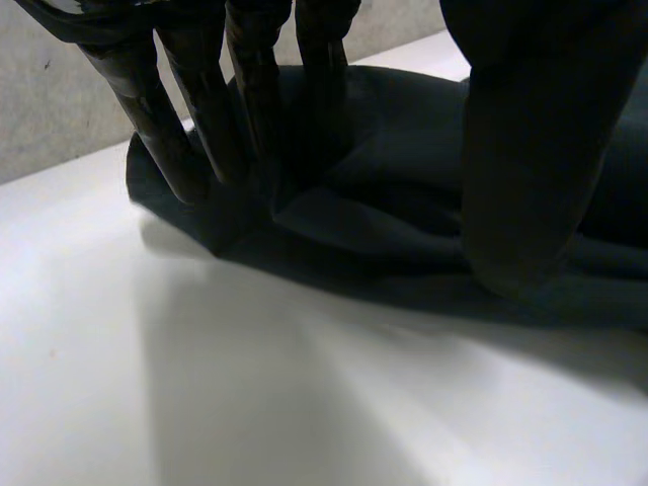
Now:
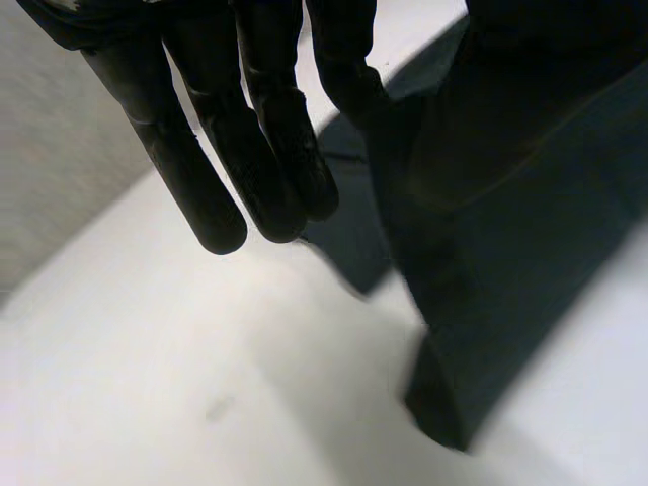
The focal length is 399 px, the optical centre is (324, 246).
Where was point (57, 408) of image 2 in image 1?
out of view
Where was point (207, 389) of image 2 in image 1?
out of view
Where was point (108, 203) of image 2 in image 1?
[18, 171]
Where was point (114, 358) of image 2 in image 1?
out of view
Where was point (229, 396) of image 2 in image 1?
out of view
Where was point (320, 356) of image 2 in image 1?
out of view
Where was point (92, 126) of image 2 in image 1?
[32, 44]
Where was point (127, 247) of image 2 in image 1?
out of view
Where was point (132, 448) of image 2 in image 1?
out of view
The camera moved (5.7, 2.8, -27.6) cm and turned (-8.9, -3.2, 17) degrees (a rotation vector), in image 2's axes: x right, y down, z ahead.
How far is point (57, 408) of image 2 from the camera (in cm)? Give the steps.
In image 1: out of view, so can't triangulate
Depth by eye: about 40.8 cm
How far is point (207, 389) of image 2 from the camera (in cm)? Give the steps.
In image 1: out of view, so can't triangulate
Depth by eye: about 33.4 cm
